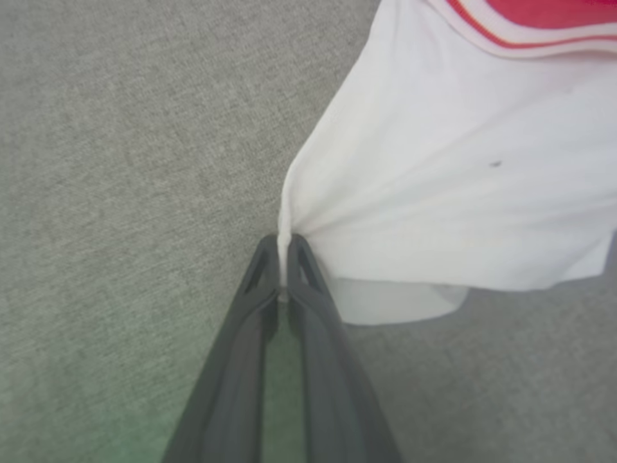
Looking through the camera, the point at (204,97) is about 11.0 centimeters away.
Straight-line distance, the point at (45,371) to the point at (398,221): 11.6 centimeters.
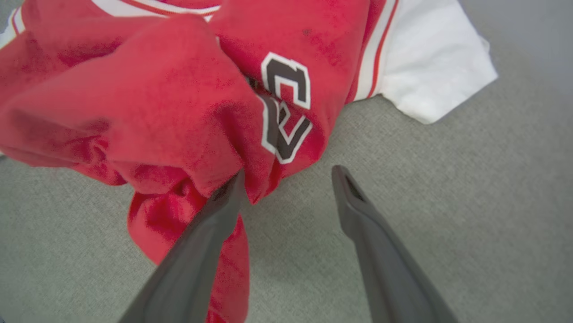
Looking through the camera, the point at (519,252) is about 14.5 centimeters away.
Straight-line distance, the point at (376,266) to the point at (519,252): 16.5 centimeters.
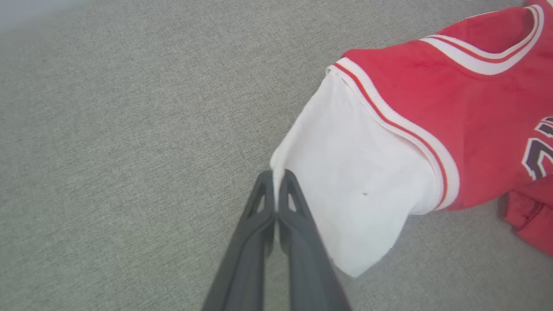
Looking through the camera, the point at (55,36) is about 24.1 centimeters away.
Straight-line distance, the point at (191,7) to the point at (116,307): 25.2 centimeters.
